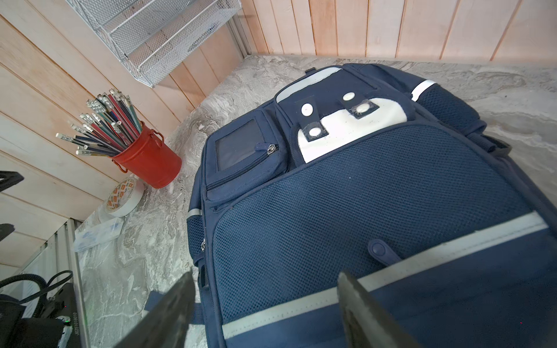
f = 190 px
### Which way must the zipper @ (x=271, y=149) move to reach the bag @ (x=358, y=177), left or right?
right

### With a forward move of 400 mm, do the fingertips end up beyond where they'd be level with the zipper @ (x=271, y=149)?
yes

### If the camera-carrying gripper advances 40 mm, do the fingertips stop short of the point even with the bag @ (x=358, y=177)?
yes

